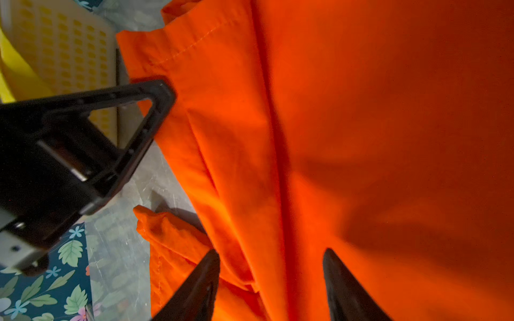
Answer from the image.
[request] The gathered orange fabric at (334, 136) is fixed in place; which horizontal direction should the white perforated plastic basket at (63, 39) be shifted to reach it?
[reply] right
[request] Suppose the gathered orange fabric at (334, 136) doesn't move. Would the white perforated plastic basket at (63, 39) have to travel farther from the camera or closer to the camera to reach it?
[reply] closer
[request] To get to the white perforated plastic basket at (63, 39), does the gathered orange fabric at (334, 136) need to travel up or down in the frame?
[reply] up
